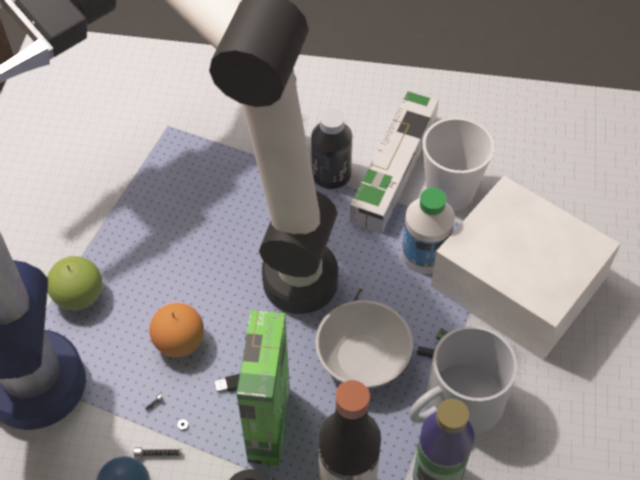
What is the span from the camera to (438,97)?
140.2cm

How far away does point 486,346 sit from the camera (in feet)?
3.668

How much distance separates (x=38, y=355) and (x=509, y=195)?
22.45 inches

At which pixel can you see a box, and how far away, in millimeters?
[393,163], 1286 millimeters

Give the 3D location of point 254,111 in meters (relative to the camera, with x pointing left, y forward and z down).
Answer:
(0.061, 0.948, -0.120)

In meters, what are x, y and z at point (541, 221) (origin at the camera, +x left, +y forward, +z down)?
(-0.260, 1.187, -0.022)

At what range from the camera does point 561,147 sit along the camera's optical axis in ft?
4.434

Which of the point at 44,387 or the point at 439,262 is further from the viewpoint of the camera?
the point at 439,262

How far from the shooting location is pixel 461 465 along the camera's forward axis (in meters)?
1.010

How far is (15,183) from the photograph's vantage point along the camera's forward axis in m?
1.320

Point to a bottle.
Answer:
(444, 443)

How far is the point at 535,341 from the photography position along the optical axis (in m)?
1.155

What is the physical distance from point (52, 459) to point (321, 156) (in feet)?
1.569

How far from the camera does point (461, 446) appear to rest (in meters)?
0.979

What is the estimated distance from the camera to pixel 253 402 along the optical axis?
0.971 m

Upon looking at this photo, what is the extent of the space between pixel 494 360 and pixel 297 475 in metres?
0.252

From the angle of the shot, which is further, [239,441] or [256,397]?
[239,441]

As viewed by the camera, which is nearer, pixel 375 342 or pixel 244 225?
pixel 375 342

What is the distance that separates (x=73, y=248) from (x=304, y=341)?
12.51 inches
